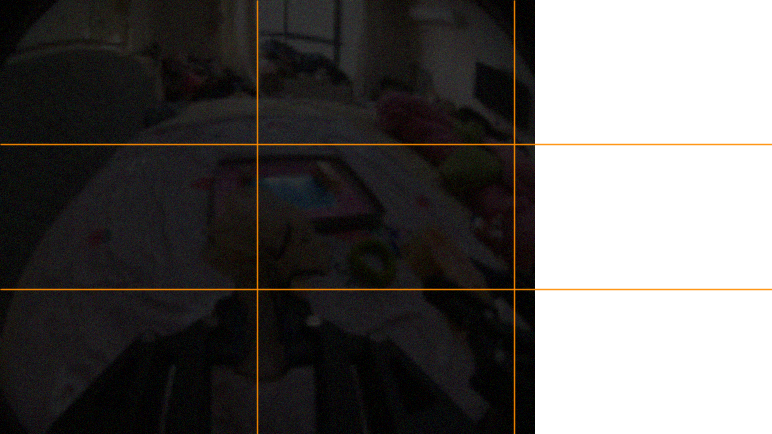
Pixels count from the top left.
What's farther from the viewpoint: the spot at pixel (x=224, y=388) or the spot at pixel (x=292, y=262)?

the spot at pixel (x=224, y=388)

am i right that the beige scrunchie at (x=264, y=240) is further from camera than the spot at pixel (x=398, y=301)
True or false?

false

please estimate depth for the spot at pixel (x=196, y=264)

27.6 cm

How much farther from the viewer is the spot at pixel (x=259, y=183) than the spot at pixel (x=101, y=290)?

21.0 cm

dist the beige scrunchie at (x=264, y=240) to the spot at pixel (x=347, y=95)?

322.4 cm

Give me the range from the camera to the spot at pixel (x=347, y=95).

235.7 cm

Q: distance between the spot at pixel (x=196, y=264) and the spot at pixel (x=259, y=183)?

22.9 cm

